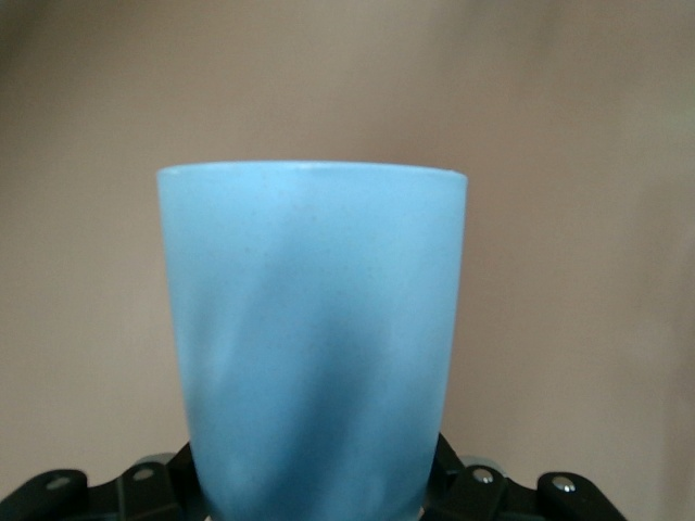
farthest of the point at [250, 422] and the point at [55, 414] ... The point at [55, 414].
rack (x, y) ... No rack in view.
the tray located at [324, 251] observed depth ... Not in this picture.
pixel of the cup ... [315, 347]
